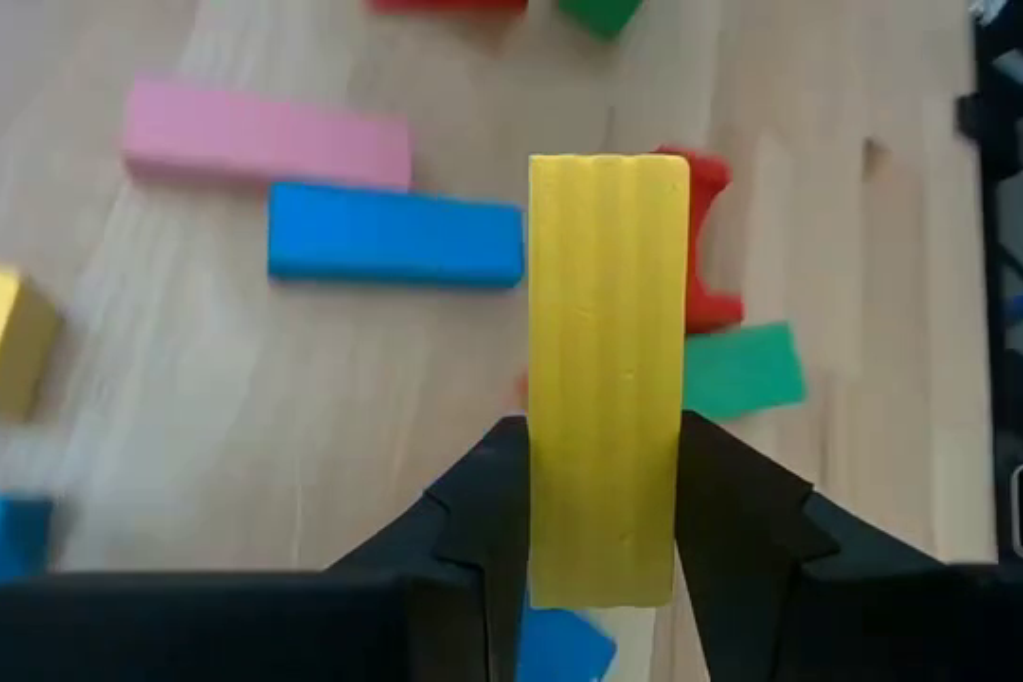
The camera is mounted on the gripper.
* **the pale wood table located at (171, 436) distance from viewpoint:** 16 cm
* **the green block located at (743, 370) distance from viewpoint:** 22 cm
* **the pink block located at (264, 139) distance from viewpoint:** 17 cm
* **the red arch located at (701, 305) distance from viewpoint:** 20 cm
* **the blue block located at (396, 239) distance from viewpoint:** 18 cm
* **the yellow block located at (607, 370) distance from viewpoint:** 9 cm
